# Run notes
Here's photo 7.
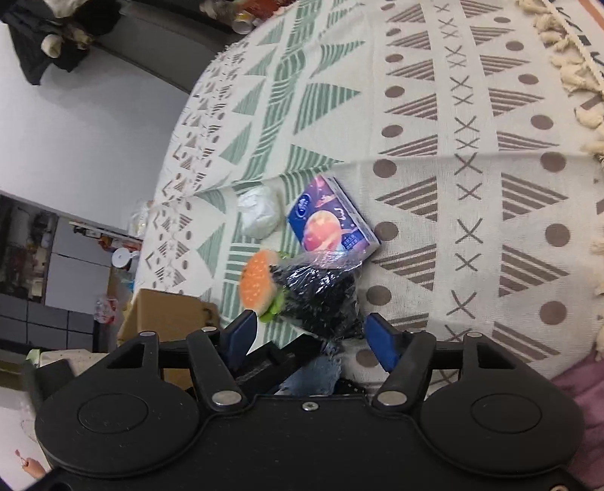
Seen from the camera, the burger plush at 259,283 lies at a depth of 22.1 cm.
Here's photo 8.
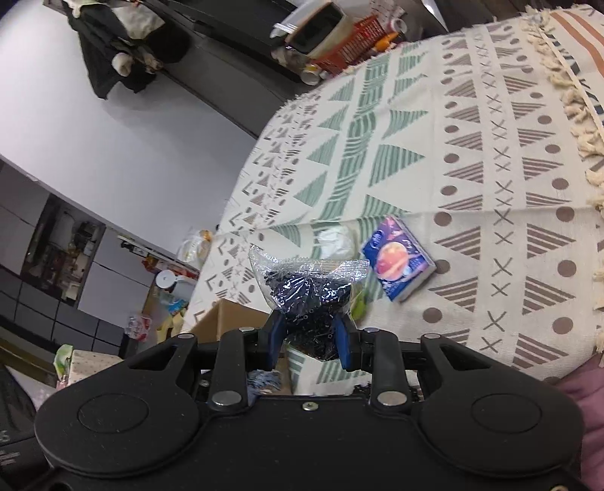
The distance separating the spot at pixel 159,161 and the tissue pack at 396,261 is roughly 151.7 cm.
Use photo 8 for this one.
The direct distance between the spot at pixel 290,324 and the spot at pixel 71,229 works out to 308.4 cm.
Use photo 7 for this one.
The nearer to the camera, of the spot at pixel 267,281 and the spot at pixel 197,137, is the spot at pixel 267,281.
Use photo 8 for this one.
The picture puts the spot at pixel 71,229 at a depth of 207.1 cm.
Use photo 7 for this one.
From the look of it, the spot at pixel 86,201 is 107.1 cm from the camera.
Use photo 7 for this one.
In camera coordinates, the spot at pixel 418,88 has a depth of 20.1 cm.
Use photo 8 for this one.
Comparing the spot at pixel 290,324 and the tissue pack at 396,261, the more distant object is the tissue pack at 396,261.
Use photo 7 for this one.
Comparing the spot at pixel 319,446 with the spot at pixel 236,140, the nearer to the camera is the spot at pixel 319,446.
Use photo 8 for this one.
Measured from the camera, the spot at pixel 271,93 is 132.9 cm away.
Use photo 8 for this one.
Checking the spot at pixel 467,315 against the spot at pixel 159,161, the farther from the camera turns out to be the spot at pixel 159,161.
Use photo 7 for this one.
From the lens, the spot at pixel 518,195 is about 13.6 cm away.
